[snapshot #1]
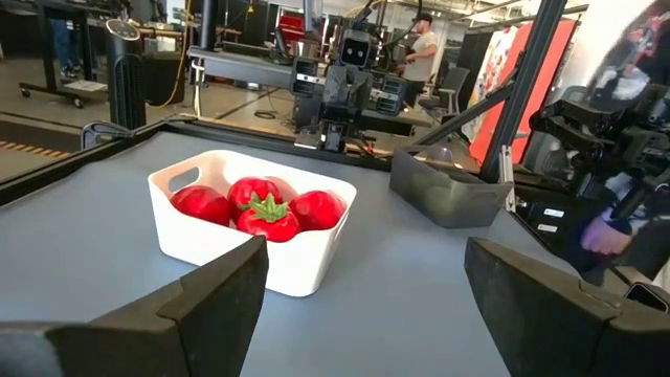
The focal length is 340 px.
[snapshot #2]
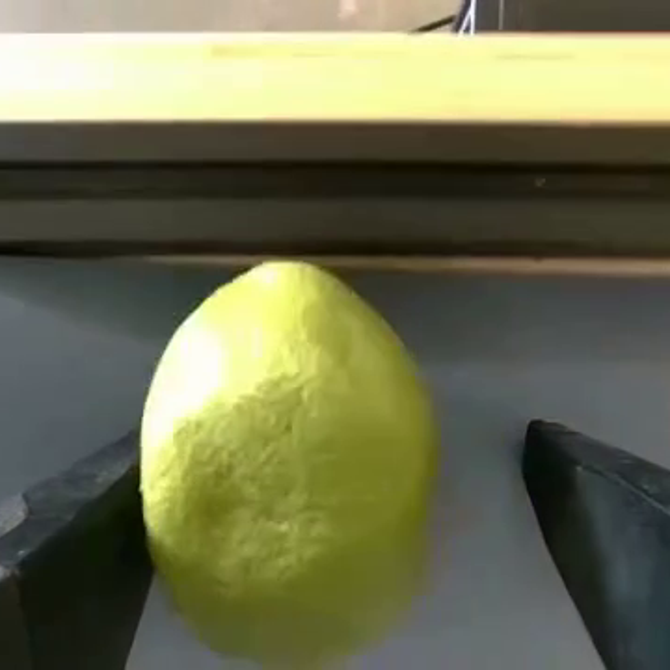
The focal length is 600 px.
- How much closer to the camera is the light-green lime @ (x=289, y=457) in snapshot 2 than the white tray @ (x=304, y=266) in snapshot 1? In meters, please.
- 0.238 m
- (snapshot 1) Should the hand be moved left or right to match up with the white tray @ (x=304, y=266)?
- left
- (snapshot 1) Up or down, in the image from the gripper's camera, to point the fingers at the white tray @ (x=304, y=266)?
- down
